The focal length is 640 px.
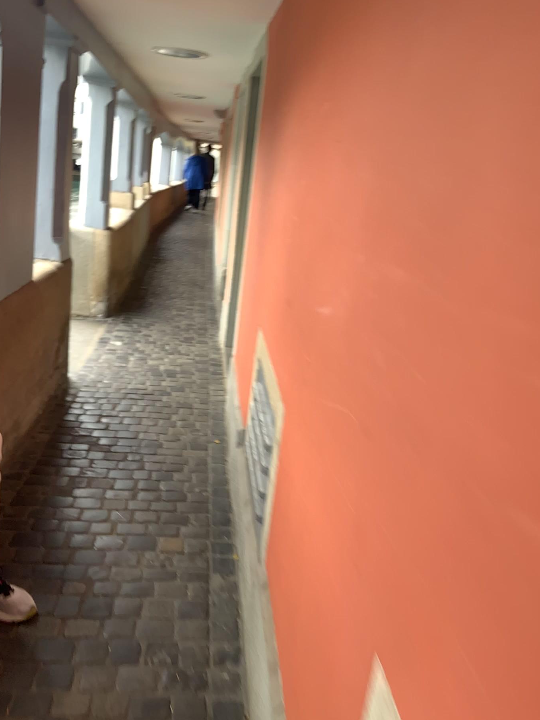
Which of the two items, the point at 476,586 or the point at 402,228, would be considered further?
the point at 402,228

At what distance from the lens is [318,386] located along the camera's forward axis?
1.23 metres

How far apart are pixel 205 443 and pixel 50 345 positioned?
98 centimetres

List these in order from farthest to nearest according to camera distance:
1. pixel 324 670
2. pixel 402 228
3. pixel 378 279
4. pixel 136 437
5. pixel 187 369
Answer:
pixel 187 369, pixel 136 437, pixel 324 670, pixel 378 279, pixel 402 228

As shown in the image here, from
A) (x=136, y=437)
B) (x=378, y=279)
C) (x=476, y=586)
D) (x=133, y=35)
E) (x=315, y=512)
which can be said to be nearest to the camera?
(x=476, y=586)

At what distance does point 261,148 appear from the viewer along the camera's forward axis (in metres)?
2.67

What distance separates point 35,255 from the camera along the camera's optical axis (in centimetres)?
307

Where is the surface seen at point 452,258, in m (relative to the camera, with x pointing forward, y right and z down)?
(0.62, 0.18, -0.10)

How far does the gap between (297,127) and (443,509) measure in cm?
142

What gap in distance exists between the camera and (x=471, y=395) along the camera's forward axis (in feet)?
1.85

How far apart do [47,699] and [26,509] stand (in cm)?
96

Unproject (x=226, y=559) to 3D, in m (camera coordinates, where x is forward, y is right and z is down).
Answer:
(2.25, -0.15, 0.70)

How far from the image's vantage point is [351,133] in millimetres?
1128

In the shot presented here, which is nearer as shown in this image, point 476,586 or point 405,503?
point 476,586

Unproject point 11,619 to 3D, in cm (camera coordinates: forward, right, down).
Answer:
(180, -73, 73)

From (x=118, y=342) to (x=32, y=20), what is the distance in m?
2.62

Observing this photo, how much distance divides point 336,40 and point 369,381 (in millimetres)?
827

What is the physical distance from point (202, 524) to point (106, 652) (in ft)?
2.43

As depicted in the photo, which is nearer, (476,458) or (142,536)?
(476,458)

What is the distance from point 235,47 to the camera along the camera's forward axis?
386 cm

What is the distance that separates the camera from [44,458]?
113 inches

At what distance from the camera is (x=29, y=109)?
2406 millimetres

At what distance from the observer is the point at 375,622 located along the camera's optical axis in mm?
771
